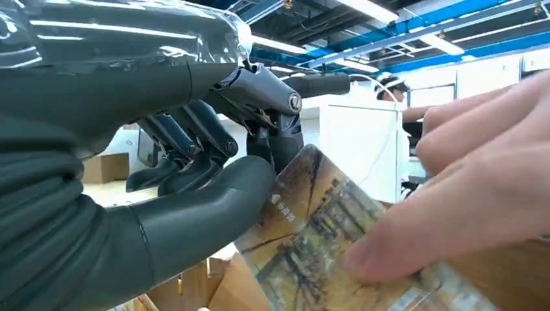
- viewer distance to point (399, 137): 51.4 cm
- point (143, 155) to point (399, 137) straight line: 124.3 cm
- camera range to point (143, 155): 137.3 cm
